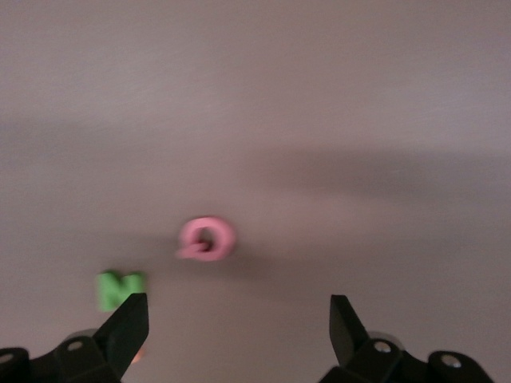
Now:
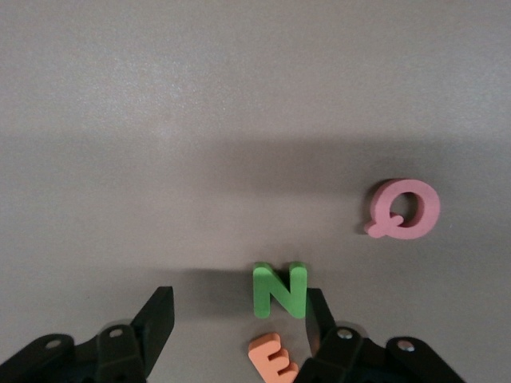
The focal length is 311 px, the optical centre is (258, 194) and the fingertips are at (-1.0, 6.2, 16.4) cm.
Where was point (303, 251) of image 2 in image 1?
[134, 262]
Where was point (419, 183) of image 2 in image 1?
[215, 220]
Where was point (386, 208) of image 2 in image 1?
[188, 238]
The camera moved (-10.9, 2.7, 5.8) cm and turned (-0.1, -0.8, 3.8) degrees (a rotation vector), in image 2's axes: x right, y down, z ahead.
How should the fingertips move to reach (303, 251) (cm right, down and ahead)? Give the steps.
Match in image 1: (134, 262)
Lens distortion: small
With the camera's turn undone = (134, 262) rotated by (0.1, 0.8, -3.8) degrees = (144, 269)
Parallax in x = 144 - 303 = -159 px
Pixels from centre = 144 - 258 = -114 px
Depth = (focal length * move right - pixels from centre * move ahead) / parallax = (311 * (-10.9) - (-114) * 5.8) / (-159) = (-3389.9 - (-661.2)) / (-159) = -2728.7 / (-159) = 17.2 cm
Right of the camera = (x - centre x) * depth / focal length = (303 - 258) * 17.2 / 311 = 2.5 cm
Down from the camera = (y - centre y) * depth / focal length = (251 - 194) * 17.2 / 311 = 3.2 cm
Offset = (right, down, depth) - fingertips = (2.5, 3.2, 17.2) - (-1.0, 6.2, 16.4) = (3.5, -3.0, 0.8) cm
Would the fingertips close on that exact spot? no
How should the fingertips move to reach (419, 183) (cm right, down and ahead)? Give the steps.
Match in image 1: (215, 220)
Lens distortion: small
With the camera's turn undone = (215, 220) rotated by (0.1, 0.8, -3.8) degrees = (221, 222)
Parallax in x = 221 - 419 = -198 px
Pixels from centre = 221 - 258 = -37 px
Depth = (focal length * move right - pixels from centre * move ahead) / parallax = (311 * (-10.9) - (-37) * 5.8) / (-198) = (-3389.9 - (-214.6)) / (-198) = -3175.3 / (-198) = 16.0 cm
Right of the camera = (x - centre x) * depth / focal length = (419 - 258) * 16.0 / 311 = 8.3 cm
Down from the camera = (y - centre y) * depth / focal length = (183 - 194) * 16.0 / 311 = -0.6 cm
Offset = (right, down, depth) - fingertips = (8.3, -0.6, 16.0) - (-1.0, 6.2, 16.4) = (9.3, -6.8, -0.4) cm
Would the fingertips close on that exact spot? no
